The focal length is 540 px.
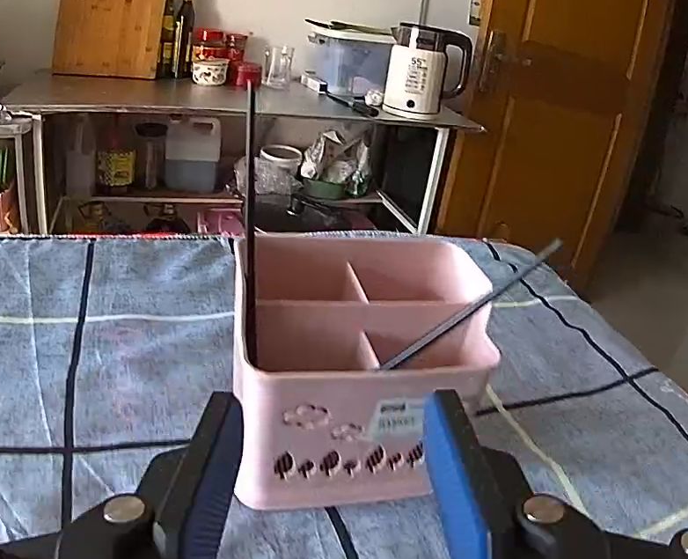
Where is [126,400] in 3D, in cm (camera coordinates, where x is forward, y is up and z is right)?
(35.9, -8.7, -15.5)

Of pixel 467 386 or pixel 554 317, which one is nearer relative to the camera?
pixel 467 386

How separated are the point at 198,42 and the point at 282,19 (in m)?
0.270

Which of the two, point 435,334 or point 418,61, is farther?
point 418,61

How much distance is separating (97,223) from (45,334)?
1.177m

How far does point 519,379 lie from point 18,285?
0.474 m

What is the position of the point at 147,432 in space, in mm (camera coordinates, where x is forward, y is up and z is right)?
(340, -104, -132)

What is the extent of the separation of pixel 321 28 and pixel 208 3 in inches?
13.76

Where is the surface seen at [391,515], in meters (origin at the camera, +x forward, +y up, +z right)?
(0.315, -0.147, 0.030)

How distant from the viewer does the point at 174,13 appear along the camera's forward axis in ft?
4.411

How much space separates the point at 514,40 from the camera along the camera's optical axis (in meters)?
1.384

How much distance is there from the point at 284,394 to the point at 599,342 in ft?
1.320

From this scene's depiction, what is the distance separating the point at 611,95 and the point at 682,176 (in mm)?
2176

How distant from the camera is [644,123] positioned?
1.712 metres

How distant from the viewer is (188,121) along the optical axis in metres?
1.428

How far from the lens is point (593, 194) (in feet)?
5.874

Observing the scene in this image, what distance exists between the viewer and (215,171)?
1.502 m

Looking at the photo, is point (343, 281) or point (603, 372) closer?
point (343, 281)

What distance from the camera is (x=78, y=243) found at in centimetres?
53.0

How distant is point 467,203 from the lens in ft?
5.311

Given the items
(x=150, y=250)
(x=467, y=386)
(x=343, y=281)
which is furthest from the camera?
(x=150, y=250)

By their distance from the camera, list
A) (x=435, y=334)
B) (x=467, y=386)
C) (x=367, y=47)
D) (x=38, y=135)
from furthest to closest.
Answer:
1. (x=367, y=47)
2. (x=38, y=135)
3. (x=435, y=334)
4. (x=467, y=386)

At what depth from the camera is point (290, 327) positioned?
300mm
